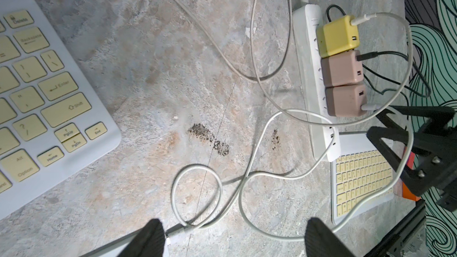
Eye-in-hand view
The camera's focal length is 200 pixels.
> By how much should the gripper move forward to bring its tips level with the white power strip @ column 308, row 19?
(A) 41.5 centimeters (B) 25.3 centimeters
B
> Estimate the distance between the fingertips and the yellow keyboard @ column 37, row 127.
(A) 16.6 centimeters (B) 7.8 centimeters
A
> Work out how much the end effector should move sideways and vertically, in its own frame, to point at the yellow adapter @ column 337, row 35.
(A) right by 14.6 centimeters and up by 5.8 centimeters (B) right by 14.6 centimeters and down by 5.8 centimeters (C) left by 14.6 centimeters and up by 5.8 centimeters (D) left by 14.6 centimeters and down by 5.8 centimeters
A
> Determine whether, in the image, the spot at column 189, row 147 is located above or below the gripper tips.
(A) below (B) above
B
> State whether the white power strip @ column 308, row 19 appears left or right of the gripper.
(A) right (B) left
A
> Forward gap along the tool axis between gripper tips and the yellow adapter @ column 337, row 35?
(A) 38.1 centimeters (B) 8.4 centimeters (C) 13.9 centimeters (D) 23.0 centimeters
D
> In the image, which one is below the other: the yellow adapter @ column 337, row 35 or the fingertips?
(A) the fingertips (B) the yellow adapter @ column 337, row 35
A
